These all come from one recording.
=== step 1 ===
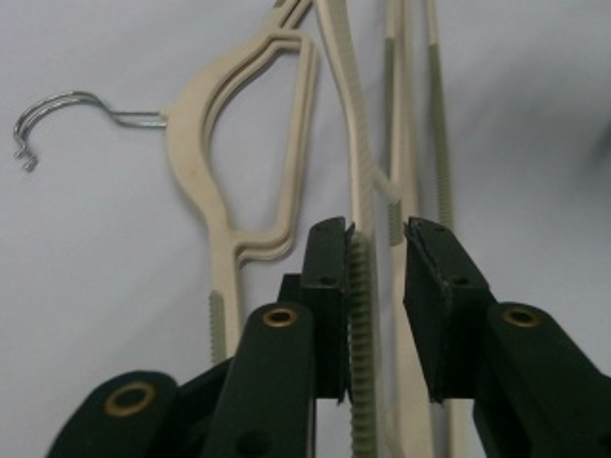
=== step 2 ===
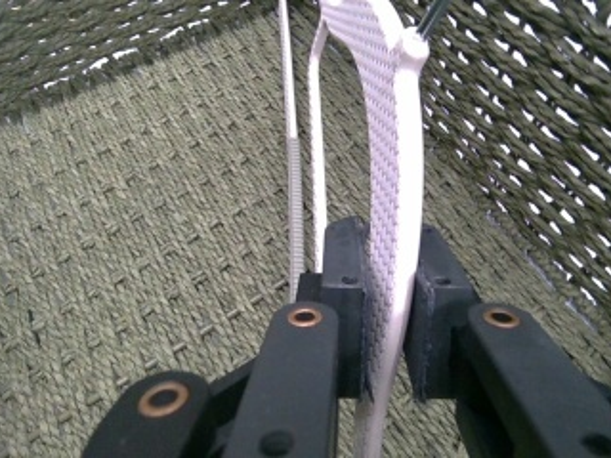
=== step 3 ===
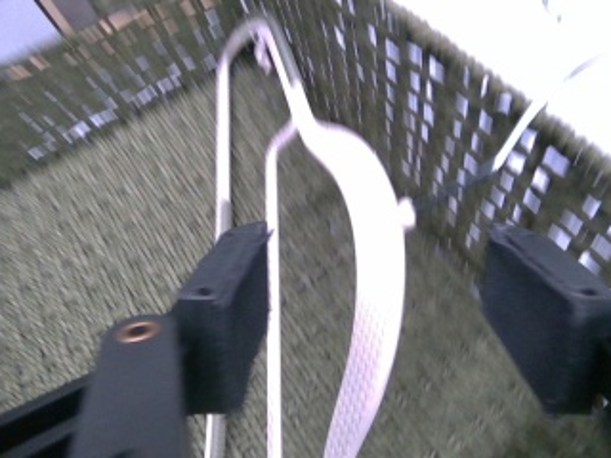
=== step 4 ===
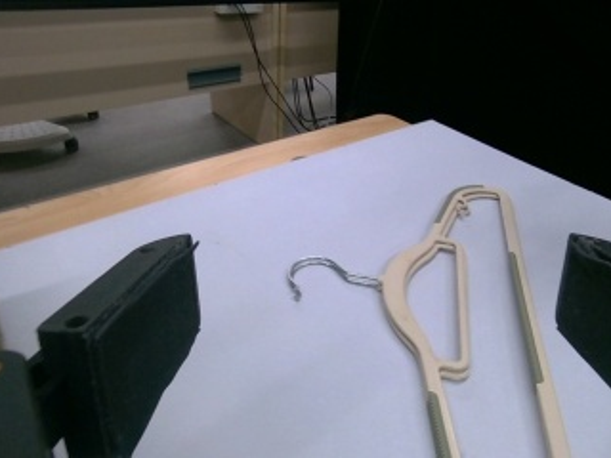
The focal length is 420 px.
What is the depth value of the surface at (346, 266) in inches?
15 inches.
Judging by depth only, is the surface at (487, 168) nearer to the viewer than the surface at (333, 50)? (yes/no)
Yes.
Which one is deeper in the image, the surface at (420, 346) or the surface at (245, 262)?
The surface at (245, 262).
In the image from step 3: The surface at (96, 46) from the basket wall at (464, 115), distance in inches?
9 inches.
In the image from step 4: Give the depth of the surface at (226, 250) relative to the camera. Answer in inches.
15 inches.
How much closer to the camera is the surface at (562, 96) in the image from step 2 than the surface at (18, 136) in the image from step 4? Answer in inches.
59 inches.
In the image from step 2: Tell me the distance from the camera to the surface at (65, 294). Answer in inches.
8 inches.
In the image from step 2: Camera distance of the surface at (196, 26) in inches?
11 inches.
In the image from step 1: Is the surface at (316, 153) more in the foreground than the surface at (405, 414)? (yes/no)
No.
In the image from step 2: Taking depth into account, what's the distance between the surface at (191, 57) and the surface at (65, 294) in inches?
6 inches.
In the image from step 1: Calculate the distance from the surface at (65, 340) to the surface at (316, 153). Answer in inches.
6 inches.
